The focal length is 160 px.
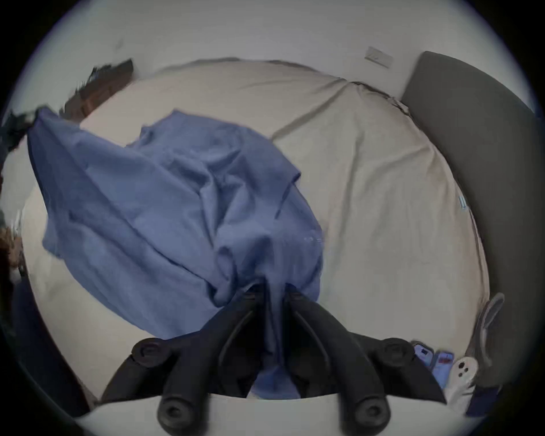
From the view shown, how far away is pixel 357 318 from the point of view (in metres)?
0.14

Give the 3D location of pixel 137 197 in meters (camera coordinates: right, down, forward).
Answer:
(-0.178, -0.028, 0.167)

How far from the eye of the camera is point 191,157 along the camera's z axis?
19.8 cm

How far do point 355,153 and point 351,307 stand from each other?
256mm

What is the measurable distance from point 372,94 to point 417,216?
890mm

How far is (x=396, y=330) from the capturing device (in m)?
0.13

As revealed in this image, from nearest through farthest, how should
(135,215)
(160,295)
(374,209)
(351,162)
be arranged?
(160,295)
(135,215)
(374,209)
(351,162)

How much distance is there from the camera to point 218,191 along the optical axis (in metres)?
0.18

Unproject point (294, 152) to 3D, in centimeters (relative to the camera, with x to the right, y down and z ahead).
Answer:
(3.4, -10.0, 23.7)

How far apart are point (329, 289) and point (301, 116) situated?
1.083 feet

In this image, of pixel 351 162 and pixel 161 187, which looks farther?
pixel 351 162

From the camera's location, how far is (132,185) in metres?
0.17

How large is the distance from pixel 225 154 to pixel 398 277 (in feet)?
0.92

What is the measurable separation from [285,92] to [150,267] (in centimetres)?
50.6

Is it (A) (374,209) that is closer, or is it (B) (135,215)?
(B) (135,215)

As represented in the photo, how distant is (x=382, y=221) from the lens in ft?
0.65

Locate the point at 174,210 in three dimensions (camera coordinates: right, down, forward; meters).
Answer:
(-0.114, -0.009, 0.167)

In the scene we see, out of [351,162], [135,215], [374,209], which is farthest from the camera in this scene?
[351,162]

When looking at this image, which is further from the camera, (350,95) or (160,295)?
(350,95)

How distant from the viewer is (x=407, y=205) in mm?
221

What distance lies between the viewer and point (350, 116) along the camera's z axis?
0.35 meters

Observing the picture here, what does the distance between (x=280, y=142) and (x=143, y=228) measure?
23.0cm

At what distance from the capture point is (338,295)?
148 millimetres
